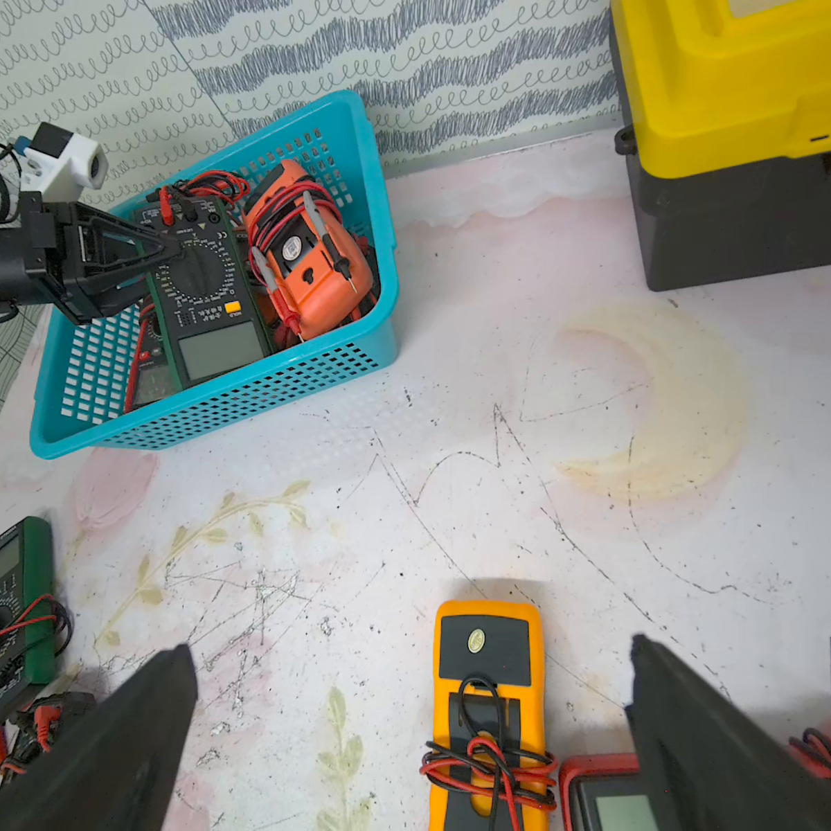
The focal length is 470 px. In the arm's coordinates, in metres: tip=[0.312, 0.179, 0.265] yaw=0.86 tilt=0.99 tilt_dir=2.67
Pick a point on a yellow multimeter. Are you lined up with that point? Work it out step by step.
Yellow multimeter: at (489, 633)
Spot straight below the gripper: (525, 671)
Error right in the image ≈ -0.019 m
Error up in the image ≈ 0.019 m
Image right, in the arm's axes = (cos(yaw), sin(yaw)) = (cos(0.86), sin(0.86)) = (0.652, 0.758)
Image up, in the arm's axes = (-sin(yaw), cos(yaw)) = (-0.758, 0.652)
Move = error right × image right + error up × image up = -0.019 × (0.652, 0.758) + 0.019 × (-0.758, 0.652) = (-0.027, -0.002) m
Goal = tip + move = (0.312, 0.179) + (-0.027, -0.002) = (0.285, 0.177) m
Length of the move = √((-0.027)² + (-0.002)²) = 0.027 m
Lined up (within 0.02 m)? 0.027 ≥ 0.02, so no
